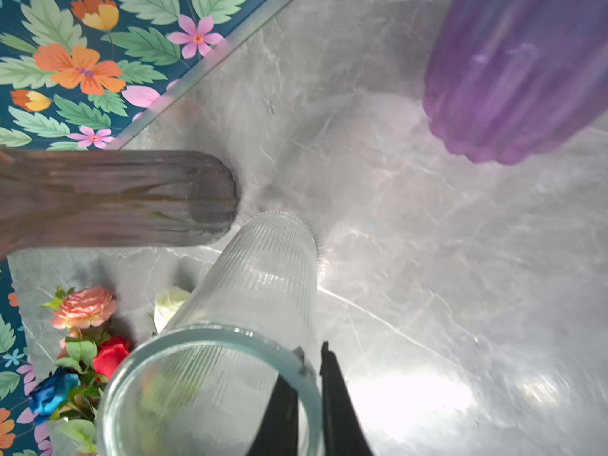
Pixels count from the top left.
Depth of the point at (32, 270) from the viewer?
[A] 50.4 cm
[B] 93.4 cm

A

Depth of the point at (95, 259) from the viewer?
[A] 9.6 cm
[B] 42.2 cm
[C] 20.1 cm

B

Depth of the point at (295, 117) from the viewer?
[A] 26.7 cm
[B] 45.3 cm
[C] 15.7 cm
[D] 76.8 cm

A

